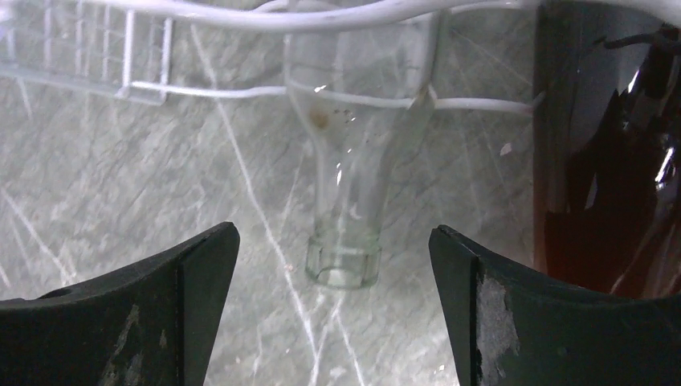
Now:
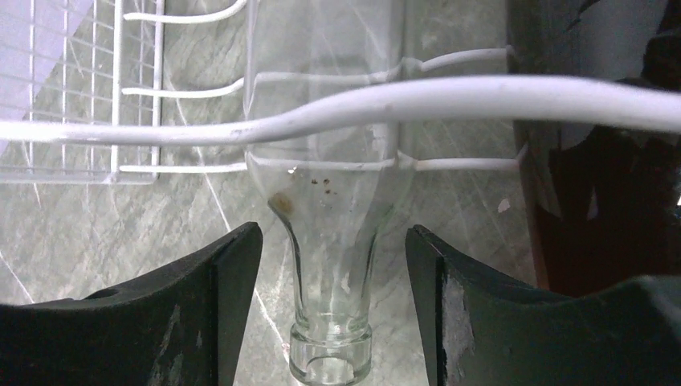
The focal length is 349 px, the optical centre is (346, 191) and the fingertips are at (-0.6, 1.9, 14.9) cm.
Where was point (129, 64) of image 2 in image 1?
out of view
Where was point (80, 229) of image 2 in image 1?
[78, 147]
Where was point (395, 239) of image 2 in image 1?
[402, 173]
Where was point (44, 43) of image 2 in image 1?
out of view
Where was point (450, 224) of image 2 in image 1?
[455, 163]
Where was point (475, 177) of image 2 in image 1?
[484, 121]
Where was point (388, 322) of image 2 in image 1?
[387, 249]
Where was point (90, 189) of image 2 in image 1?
[90, 106]
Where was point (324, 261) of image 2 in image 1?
[339, 188]
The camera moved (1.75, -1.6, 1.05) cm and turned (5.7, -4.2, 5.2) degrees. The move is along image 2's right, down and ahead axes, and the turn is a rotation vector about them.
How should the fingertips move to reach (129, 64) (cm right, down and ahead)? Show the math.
Same point in image 1: out of view, so can't triangulate
Depth by eye ≈ 20.1 cm
Right of the camera ≈ -12.7 cm
Down from the camera ≈ -7.4 cm
From the fingertips = (right, down, depth) - fingertips = (-12.7, -7.4, 20.1) - (-0.6, 1.9, 14.9) = (-12.1, -9.3, 5.2) cm
Would the fingertips close on that exact spot? no
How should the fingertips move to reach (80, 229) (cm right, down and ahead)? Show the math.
Same point in image 1: (78, 147)
Lens distortion: small
With the camera's turn undone = (78, 147) rotated by (-5.7, 4.2, -5.2) degrees = (116, 205)
Disparity in x = 116 - 80 = 36 px
Pixels from centre = 116 - 346 = -230 px
Depth = (focal length · move right - pixels from centre · move ahead) / disparity = (349 · 1.75 - (-230) · 1.05) / 36 = (610.75 - (-241.5)) / 36 = 852.25 / 36 = 23.7 cm
Right of the camera ≈ -18.3 cm
Down from the camera ≈ 2.6 cm
From the fingertips = (right, down, depth) - fingertips = (-18.3, 2.6, 23.7) - (-0.6, 1.9, 14.9) = (-17.7, 0.7, 8.8) cm
Would the fingertips close on that exact spot? no
